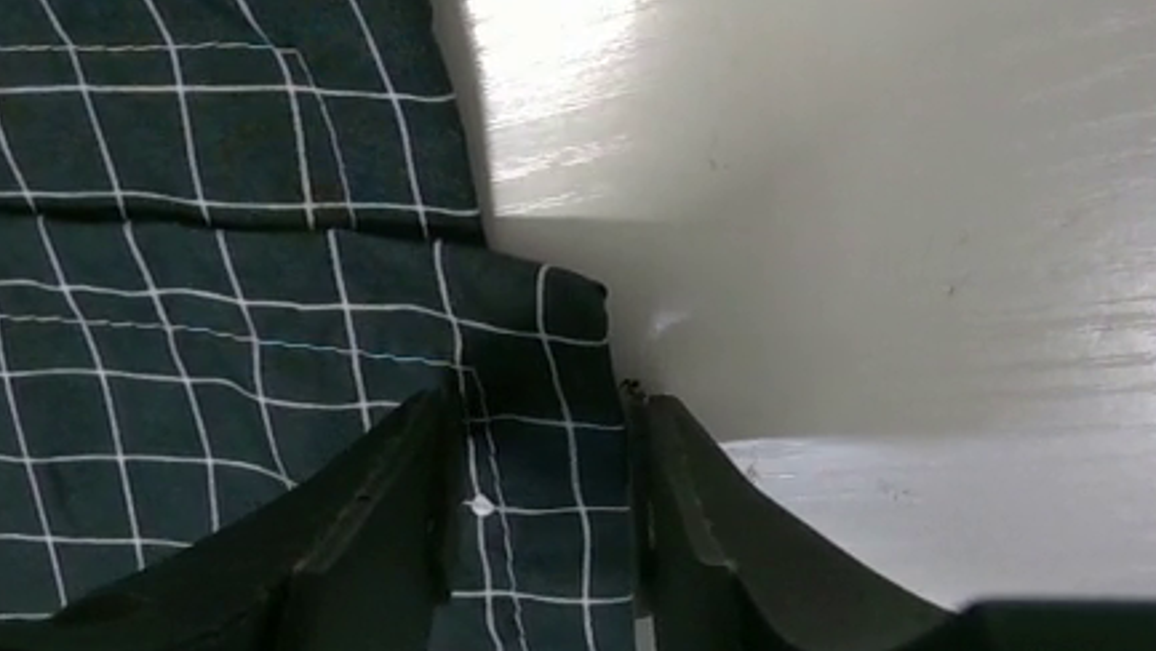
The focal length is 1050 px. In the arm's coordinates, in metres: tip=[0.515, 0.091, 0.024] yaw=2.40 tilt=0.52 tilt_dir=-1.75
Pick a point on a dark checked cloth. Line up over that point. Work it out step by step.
Dark checked cloth: pixel (94, 230)
Spot straight below the gripper: (550, 406)
Gap right in the image ≈ -0.071 m
Gap up in the image ≈ 0.020 m
Image right, in the arm's axes = (cos(yaw), sin(yaw)) = (cos(2.40), sin(2.40)) = (-0.737, 0.675)
Image up, in the arm's axes = (-sin(yaw), cos(yaw)) = (-0.675, -0.737)
Move = gap right × image right + gap up × image up = -0.071 × (-0.737, 0.675) + 0.020 × (-0.675, -0.737) = (0.039, -0.063) m
New position = tip + move = (0.515, 0.091) + (0.039, -0.063) = (0.554, 0.028) m
Distance to move = √(0.039² + (-0.063)²) = 0.074 m
Lined up before the move (within 0.02 m)? 0.074 ≥ 0.02, so no
